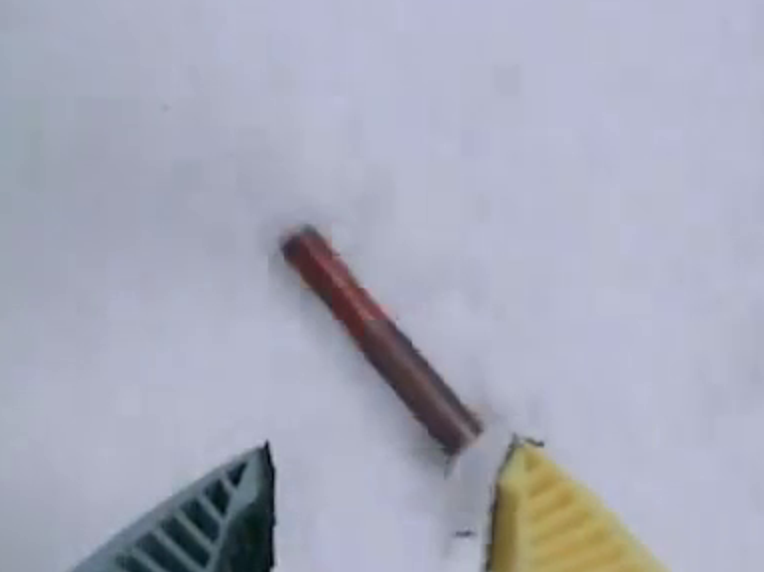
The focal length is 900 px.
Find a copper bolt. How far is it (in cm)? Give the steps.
Pixel: (433, 401)
Edge pixels: (289, 234), (467, 442)
Span in the image = sqrt((467 - 289)^2 + (442 - 234)^2) = 274 px
True span ≈ 6.0 cm
Distance = focal length * true span / span in the image = 900 * 6.0 / 274 = 19.7 cm
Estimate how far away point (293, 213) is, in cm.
19.8
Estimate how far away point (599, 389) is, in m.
0.193
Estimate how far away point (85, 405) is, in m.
0.204
